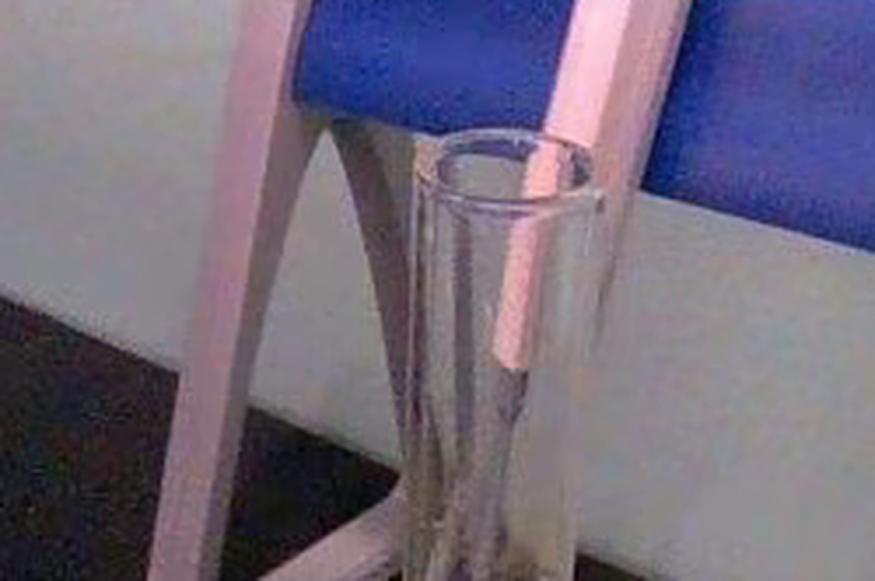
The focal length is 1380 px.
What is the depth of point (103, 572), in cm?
53.1
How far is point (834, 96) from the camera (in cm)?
32.0
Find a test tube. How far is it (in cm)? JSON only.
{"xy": [505, 243], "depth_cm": 11.2}
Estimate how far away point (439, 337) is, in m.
0.119
